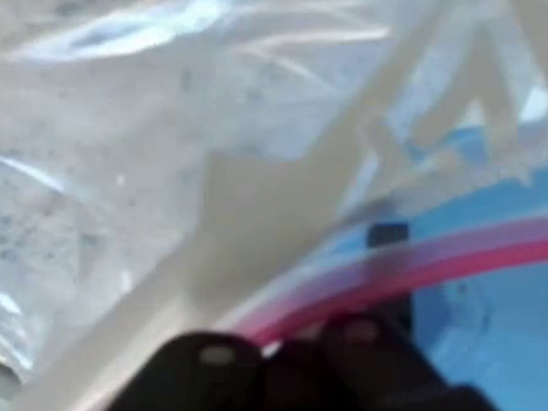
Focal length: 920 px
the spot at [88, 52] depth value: 0.189 m
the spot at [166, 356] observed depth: 0.118 m
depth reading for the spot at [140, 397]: 0.110 m
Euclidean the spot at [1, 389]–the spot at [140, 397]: 0.160 m
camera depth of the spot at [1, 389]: 0.258 m
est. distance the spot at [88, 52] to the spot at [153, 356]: 0.089 m
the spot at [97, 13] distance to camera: 0.184 m
